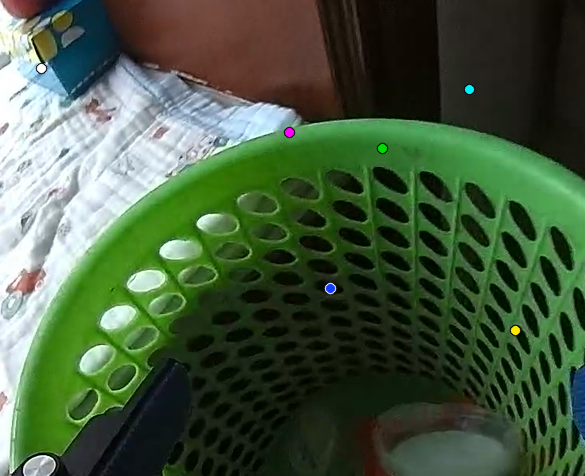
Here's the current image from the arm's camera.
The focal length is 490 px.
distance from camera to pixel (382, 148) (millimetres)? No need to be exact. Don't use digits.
two hundred thirty-one millimetres
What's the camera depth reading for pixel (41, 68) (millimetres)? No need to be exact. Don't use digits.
four hundred forty-five millimetres
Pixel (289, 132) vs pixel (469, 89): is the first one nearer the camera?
yes
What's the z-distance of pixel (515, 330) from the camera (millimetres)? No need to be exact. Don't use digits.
two hundred fifty-four millimetres
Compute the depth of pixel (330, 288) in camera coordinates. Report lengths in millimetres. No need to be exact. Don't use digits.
three hundred eight millimetres
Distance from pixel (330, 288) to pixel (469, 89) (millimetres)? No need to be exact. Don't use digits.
two hundred fourteen millimetres
